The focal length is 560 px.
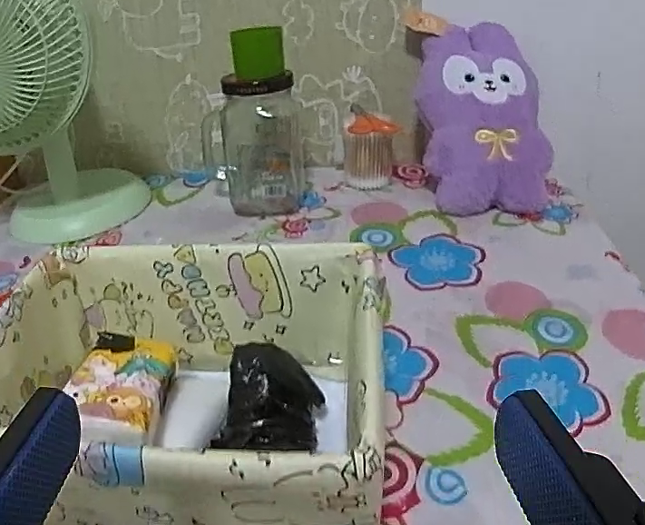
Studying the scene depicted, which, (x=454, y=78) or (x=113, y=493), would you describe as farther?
(x=454, y=78)

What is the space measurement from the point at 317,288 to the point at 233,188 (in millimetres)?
279

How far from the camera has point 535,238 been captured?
19.71 inches

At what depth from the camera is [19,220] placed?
0.563 meters

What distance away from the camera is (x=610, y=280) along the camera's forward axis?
1.415 feet

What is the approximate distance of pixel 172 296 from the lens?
1.044ft

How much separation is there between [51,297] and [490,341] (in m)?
0.289

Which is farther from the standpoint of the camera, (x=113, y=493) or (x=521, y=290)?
(x=521, y=290)

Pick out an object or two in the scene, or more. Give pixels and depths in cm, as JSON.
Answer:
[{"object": "cartoon tissue pack", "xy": [121, 388], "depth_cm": 26.1}, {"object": "pale yellow fabric storage box", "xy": [236, 491], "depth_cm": 18.4}]

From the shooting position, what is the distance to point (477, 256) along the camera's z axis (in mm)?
478

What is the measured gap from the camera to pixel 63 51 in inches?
16.98

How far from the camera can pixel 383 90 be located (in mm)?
642

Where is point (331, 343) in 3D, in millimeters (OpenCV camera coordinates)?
(6, 48, 327)

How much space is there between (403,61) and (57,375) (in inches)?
20.11

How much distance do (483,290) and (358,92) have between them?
1.051ft

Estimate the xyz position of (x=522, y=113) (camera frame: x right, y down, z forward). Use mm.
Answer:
(207, -150, 533)

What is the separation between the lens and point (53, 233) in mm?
545

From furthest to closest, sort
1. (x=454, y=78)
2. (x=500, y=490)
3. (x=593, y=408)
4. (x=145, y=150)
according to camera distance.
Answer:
1. (x=145, y=150)
2. (x=454, y=78)
3. (x=593, y=408)
4. (x=500, y=490)
